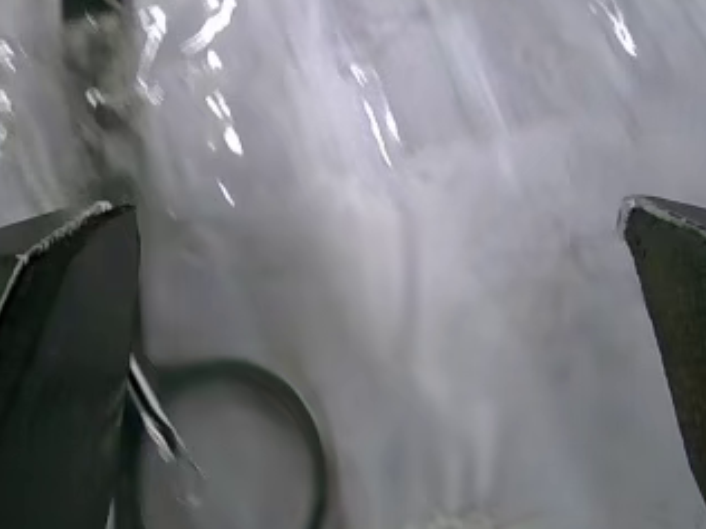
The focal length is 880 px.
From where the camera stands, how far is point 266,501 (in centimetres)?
11.3

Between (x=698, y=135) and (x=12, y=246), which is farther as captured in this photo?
(x=698, y=135)

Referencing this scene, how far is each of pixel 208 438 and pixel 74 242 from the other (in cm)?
4.2

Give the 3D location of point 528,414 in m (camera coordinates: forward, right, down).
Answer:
(0.120, 0.023, 0.019)

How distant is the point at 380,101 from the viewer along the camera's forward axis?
133 mm

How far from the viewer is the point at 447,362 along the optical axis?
0.399 feet

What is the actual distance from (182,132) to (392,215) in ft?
0.110

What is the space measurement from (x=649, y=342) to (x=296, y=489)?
2.02 inches

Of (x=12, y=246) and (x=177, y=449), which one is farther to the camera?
(x=177, y=449)

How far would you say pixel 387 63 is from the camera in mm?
134

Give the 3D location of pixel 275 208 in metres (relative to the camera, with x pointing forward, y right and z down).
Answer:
(0.127, -0.011, -0.008)

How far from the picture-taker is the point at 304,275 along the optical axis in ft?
0.408

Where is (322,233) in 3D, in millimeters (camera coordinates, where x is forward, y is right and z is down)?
(127, -5, -5)

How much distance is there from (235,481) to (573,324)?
0.050 m

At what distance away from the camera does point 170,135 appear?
129mm

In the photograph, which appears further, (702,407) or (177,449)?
(177,449)

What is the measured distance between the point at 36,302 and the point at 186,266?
5.4cm

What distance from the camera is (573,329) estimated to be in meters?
0.124

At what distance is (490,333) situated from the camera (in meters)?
0.123

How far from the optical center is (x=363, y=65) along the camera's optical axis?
0.438ft
